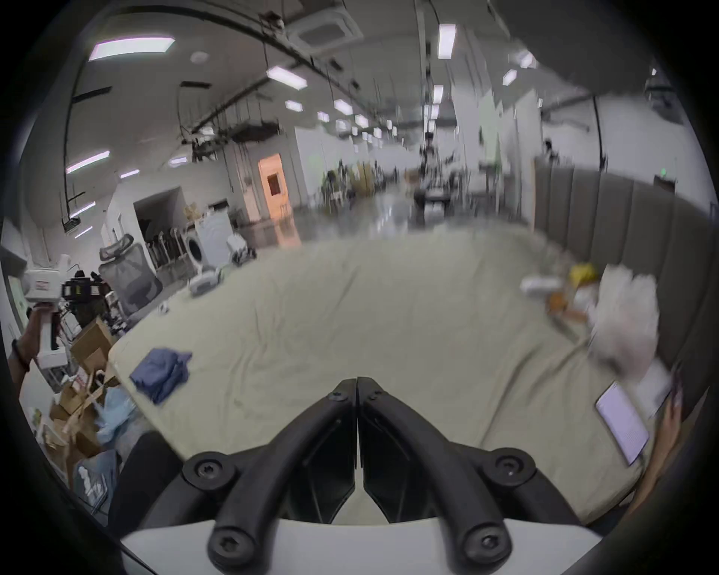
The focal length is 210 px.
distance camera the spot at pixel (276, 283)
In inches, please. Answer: 31 inches
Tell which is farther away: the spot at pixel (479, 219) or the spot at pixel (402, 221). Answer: the spot at pixel (402, 221)
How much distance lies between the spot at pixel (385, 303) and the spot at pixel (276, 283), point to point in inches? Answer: 18 inches
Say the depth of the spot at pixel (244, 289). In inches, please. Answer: 32 inches
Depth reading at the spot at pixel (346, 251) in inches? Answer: 38 inches
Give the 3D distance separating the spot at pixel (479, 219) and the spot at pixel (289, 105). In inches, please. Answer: 287 inches
